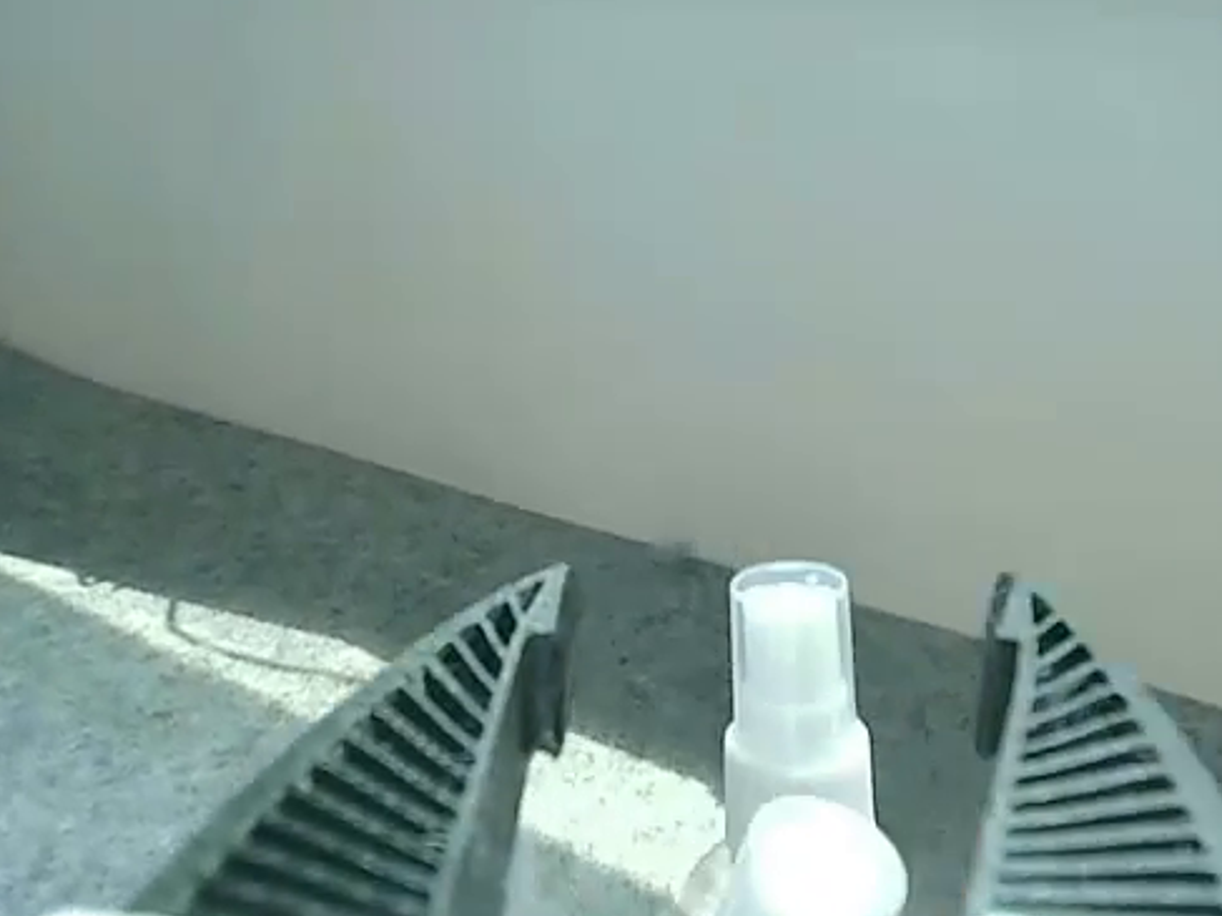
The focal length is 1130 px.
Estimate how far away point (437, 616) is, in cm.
39.7
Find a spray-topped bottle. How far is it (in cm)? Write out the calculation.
Pixel: (796, 739)
Opposite edges: (723, 740), (872, 764)
Size in the image = sqrt((872 - 723)^2 + (764 - 740)^2) = 151 px
Actual size ≈ 2.2 cm
Distance from the camera = focal length * actual size / size in the image = 1130 * 2.2 / 151 = 16.5 cm
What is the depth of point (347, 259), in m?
0.465
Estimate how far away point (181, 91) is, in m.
0.472
